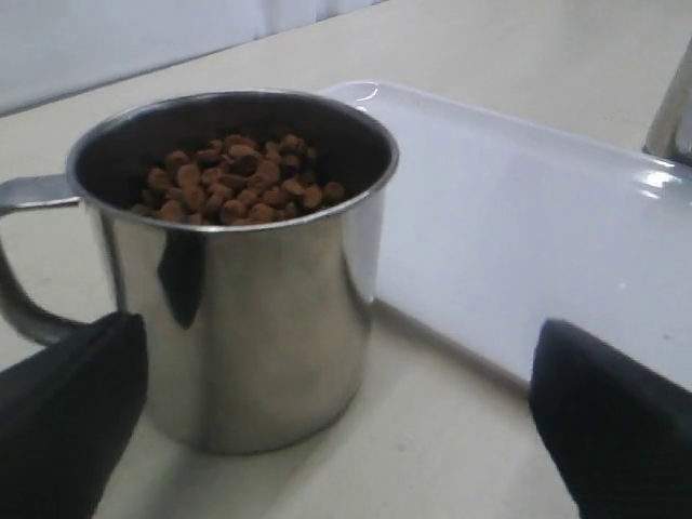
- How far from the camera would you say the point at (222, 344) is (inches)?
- 5in
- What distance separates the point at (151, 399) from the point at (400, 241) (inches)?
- 5in
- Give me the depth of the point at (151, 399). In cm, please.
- 15cm
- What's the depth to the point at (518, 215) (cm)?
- 26cm
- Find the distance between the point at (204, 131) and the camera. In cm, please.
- 18cm
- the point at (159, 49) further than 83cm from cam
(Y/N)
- N
